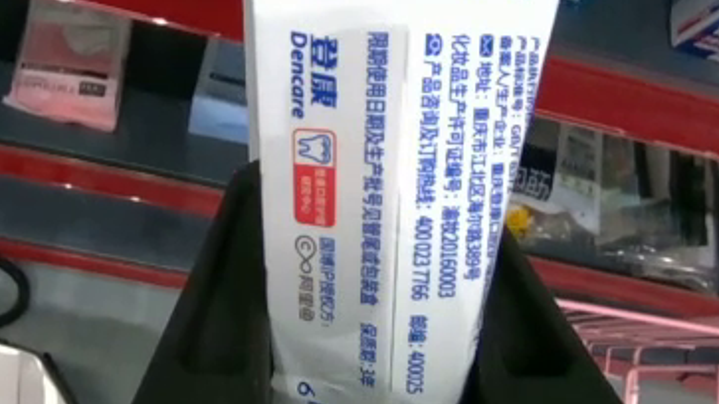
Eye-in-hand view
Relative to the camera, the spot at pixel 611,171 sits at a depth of 808 millimeters.
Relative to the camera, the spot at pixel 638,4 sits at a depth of 407 millimeters.
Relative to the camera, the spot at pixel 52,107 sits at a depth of 674 millimeters.
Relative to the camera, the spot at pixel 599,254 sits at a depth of 794 millimeters.
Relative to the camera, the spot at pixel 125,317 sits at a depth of 1118 millimeters.
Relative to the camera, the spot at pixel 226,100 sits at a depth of 710 millimeters.
